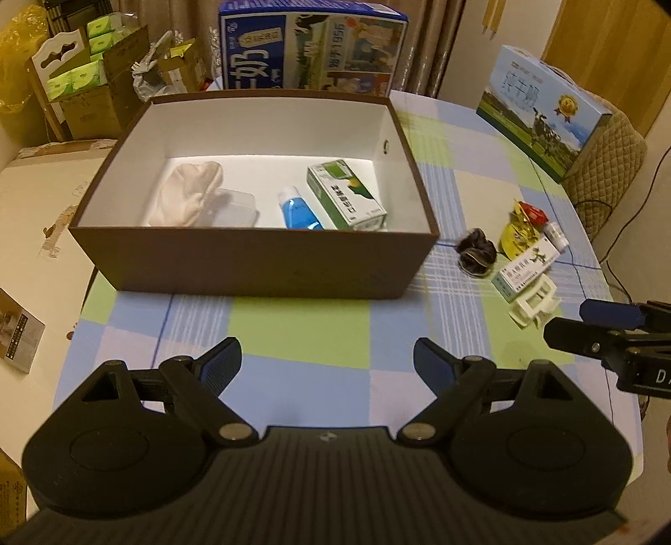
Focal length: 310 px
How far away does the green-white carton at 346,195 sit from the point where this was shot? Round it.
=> around 0.38 m
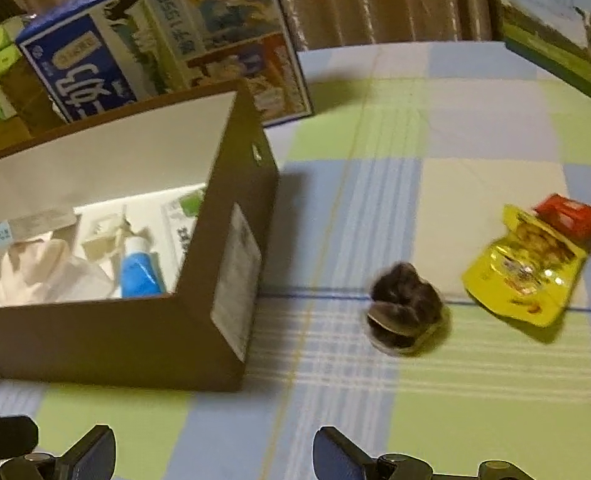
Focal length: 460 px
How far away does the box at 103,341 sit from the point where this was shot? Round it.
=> around 0.29 m
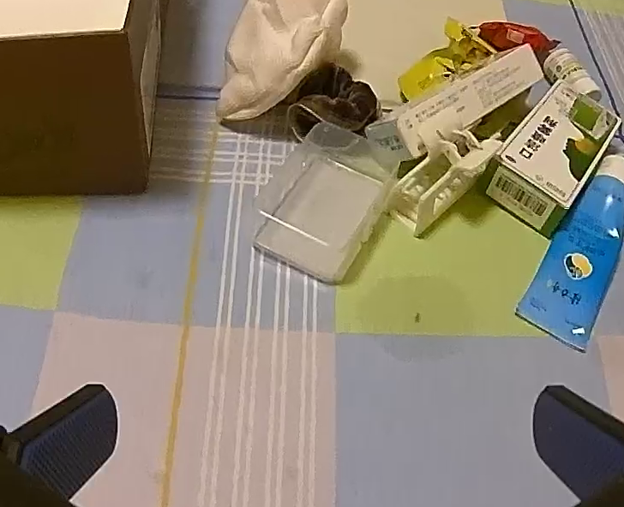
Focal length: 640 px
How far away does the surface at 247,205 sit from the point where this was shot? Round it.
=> around 0.37 m
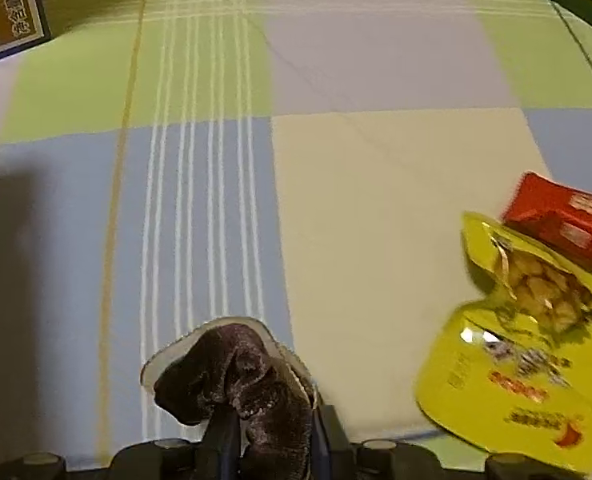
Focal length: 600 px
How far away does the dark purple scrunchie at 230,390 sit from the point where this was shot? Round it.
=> around 0.14 m
